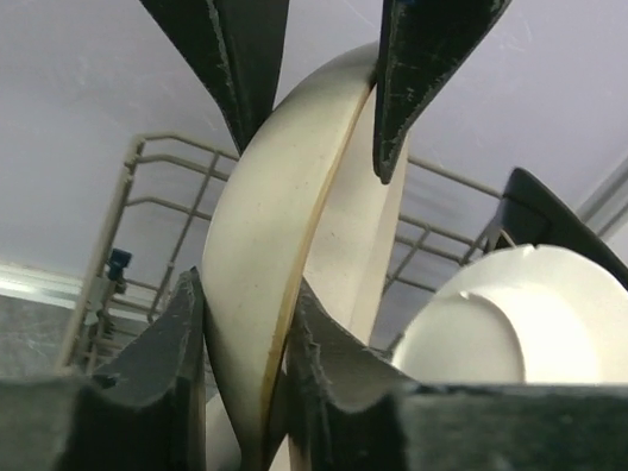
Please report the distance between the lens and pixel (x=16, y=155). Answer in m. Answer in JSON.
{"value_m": 0.394}
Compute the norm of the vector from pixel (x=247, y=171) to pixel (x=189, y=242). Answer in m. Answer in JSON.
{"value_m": 0.338}
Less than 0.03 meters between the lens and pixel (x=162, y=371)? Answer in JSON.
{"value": false}
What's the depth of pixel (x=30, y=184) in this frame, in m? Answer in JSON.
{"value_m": 0.411}
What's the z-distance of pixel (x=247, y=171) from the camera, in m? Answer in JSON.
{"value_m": 0.119}
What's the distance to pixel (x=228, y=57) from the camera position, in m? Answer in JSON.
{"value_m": 0.122}
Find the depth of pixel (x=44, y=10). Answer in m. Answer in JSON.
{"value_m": 0.337}
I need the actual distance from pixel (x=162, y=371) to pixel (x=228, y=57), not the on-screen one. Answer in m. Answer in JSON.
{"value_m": 0.078}
